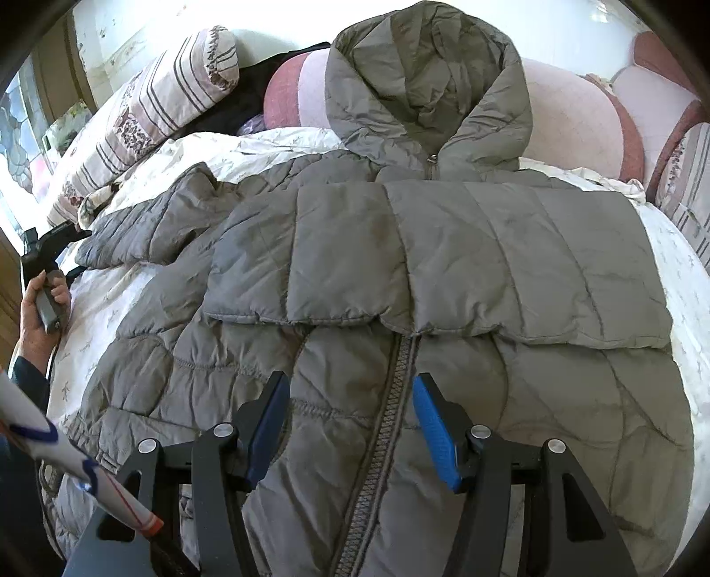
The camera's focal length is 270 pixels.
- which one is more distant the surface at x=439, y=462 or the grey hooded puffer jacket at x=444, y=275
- My answer is the grey hooded puffer jacket at x=444, y=275.
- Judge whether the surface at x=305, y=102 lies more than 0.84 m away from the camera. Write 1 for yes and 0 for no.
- 0
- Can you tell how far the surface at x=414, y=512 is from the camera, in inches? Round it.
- About 4 in from the camera.
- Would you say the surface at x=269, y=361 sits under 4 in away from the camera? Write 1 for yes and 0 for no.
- 0
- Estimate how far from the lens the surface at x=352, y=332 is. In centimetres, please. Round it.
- Roughly 16 cm from the viewpoint.
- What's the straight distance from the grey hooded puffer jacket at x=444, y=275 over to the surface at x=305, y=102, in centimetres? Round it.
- 43 cm or so.
